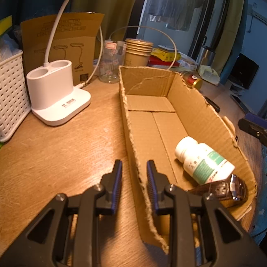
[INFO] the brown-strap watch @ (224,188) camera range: 81 mm
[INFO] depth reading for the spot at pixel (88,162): 143 mm
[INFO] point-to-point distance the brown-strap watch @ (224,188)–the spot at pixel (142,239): 90 mm
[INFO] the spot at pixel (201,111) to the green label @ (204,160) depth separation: 57 mm
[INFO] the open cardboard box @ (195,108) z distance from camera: 187 mm
